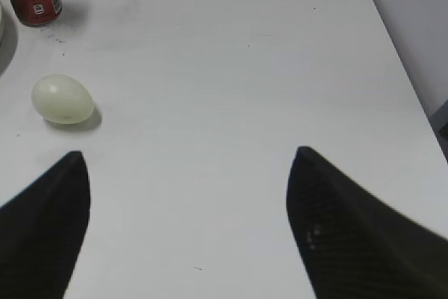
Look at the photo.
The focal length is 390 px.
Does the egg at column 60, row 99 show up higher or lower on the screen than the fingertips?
In the photo, the egg at column 60, row 99 appears higher than the fingertips.
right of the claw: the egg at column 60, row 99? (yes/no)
no
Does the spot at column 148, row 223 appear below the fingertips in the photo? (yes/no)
Yes.
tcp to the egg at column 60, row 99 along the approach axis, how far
Looks like 8.8 inches.
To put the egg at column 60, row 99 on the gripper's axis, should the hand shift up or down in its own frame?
Shift down.
